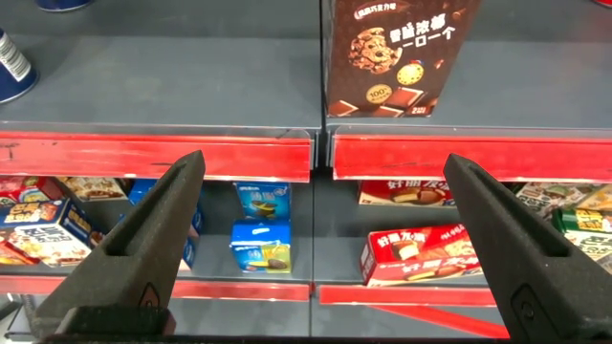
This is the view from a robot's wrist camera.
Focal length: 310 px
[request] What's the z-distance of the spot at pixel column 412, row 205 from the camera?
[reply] Close to 25.8 in.
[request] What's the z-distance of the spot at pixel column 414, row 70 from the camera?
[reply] Close to 8.7 in.
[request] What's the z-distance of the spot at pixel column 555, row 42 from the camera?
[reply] Close to 12.7 in.
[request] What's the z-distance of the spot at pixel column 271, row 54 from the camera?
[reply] Close to 12.7 in.
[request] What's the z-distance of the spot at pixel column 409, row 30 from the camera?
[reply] Close to 7.8 in.
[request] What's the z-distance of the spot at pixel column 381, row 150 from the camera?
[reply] Close to 10.2 in.
